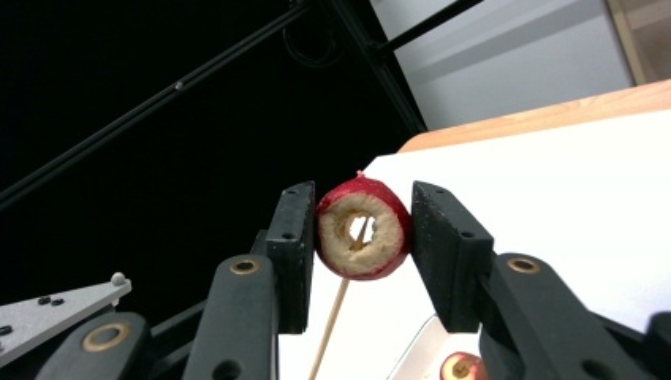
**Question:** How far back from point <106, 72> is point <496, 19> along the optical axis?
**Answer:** Depth difference is 0.316 m.

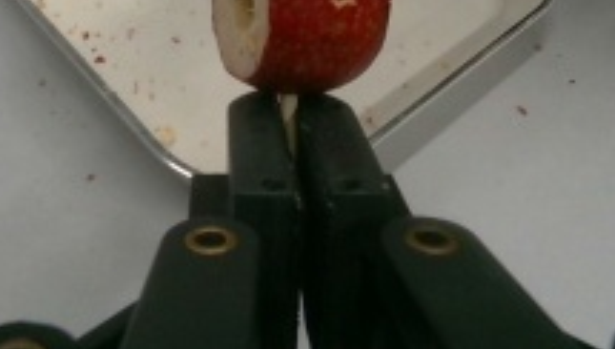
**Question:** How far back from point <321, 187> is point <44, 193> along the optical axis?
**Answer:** Depth difference is 0.066 m.

